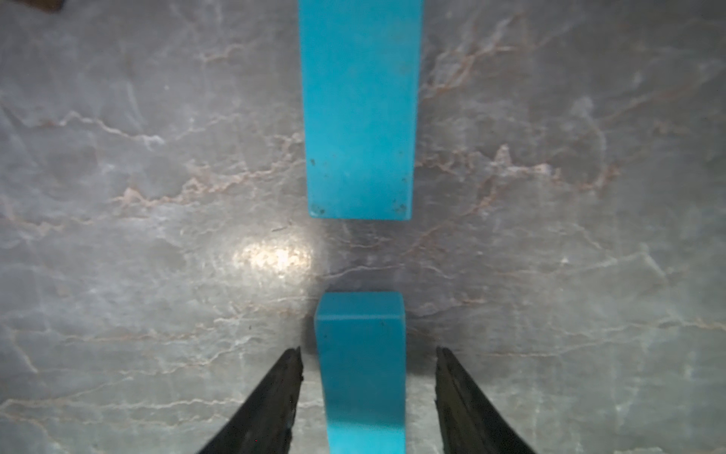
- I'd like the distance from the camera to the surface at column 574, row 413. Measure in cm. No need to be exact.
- 11 centimetres.
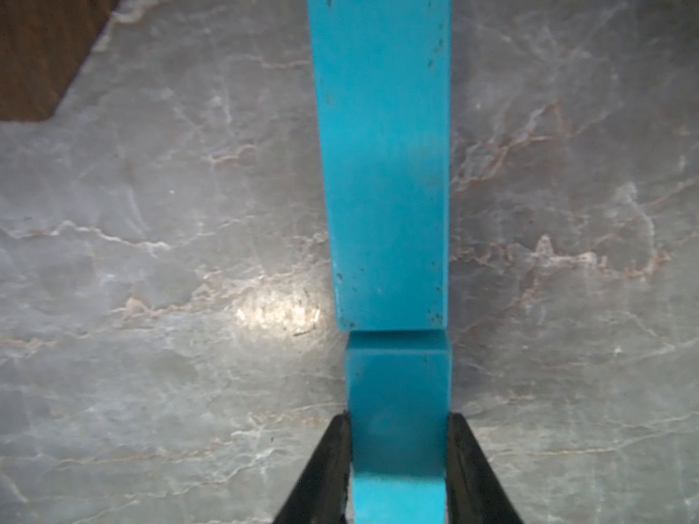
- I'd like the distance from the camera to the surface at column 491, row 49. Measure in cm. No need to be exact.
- 7 centimetres.
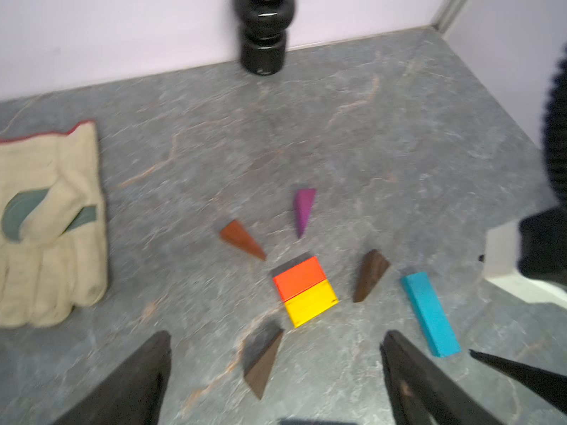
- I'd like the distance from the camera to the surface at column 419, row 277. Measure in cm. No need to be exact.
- 32 centimetres.
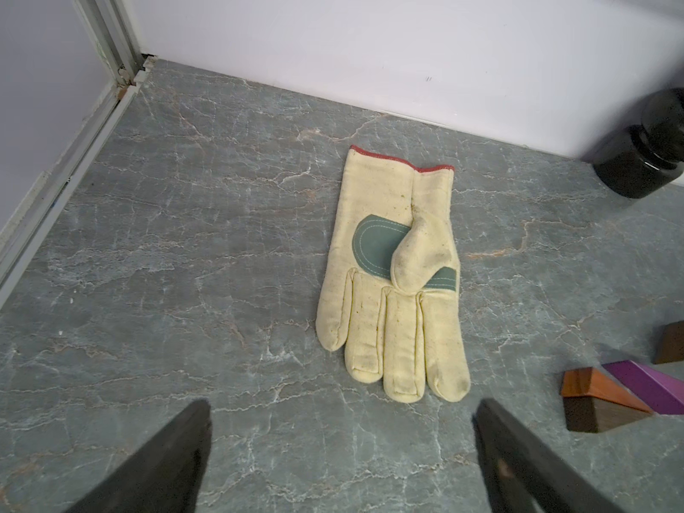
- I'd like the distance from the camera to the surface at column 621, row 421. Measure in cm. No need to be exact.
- 25 centimetres.
